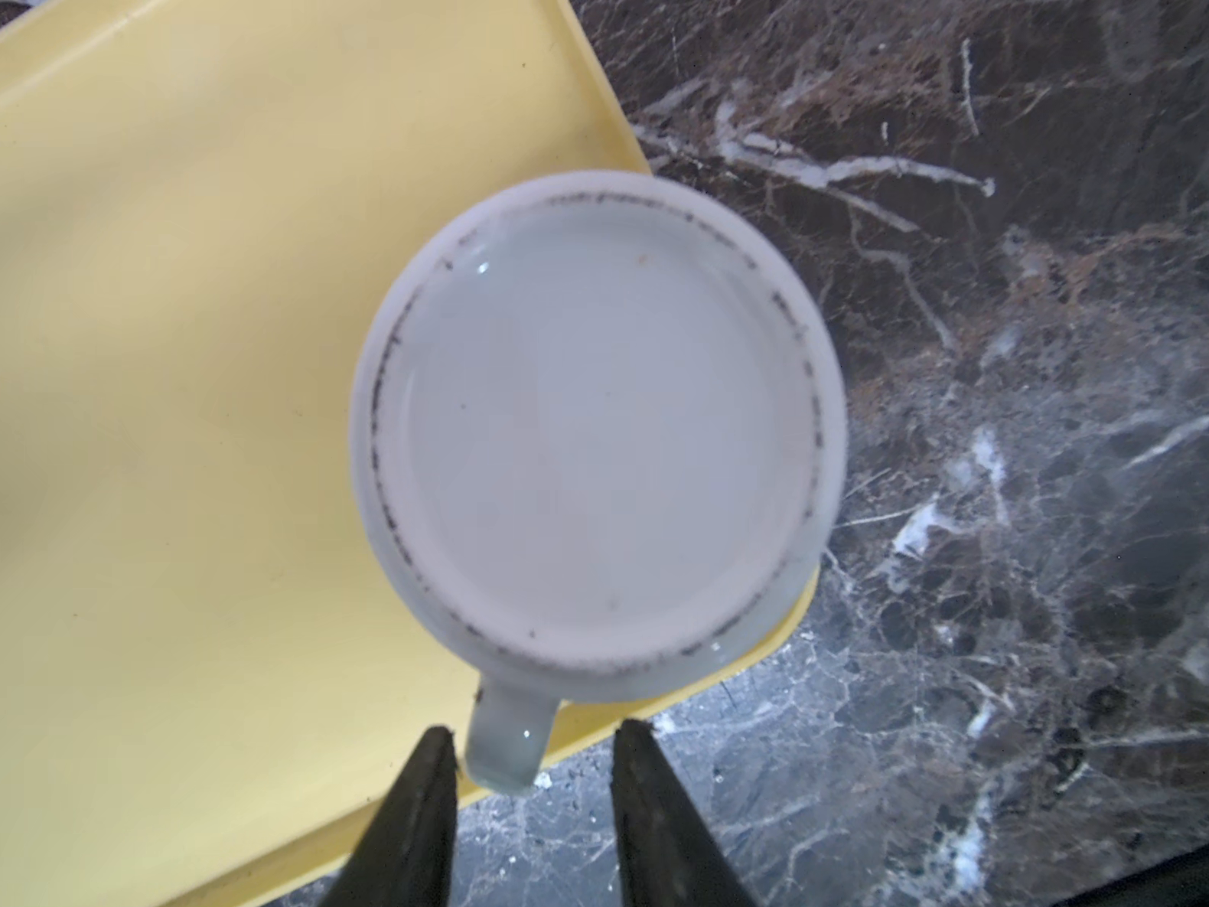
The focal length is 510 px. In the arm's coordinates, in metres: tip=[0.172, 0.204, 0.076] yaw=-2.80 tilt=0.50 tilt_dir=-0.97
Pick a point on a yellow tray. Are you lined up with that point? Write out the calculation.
Yellow tray: at (122, 399)
Going straight down, the gripper lands at: (530, 748)
Offset right in the picture ≈ -0.149 m
Offset up in the picture ≈ 0.069 m
Picture right, in the arm's axes = (cos(yaw), sin(yaw)) = (cos(-2.80), sin(-2.80)) = (-0.942, -0.335)
Picture up, in the arm's axes = (-sin(yaw), cos(yaw)) = (0.335, -0.942)
Move = offset right * picture right + offset up * picture up = -0.149 * (-0.942, -0.335) + 0.069 * (0.335, -0.942) = (0.163, -0.015) m
Goal = tip + move = (0.172, 0.204) + (0.163, -0.015) = (0.335, 0.189) m
Length of the move = sqrt(0.163^2 + (-0.015)^2) = 0.164 m
Lined up (within 0.02 m)? 0.164 >= 0.02, so no
